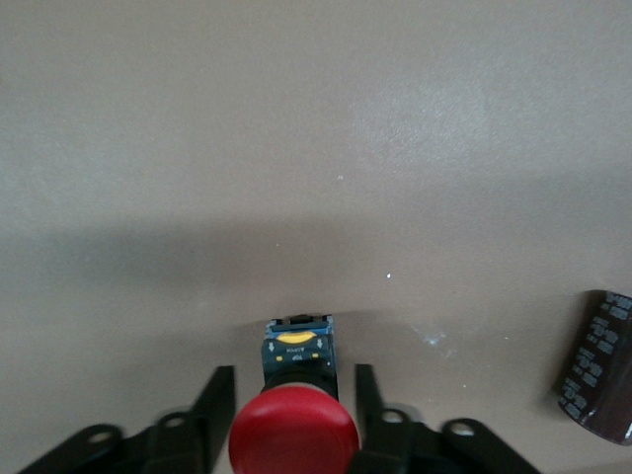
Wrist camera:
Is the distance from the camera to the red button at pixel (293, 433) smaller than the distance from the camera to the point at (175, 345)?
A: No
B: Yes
B
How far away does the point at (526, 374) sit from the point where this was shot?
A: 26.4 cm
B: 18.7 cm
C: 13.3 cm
B
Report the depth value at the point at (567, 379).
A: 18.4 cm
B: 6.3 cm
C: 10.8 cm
A
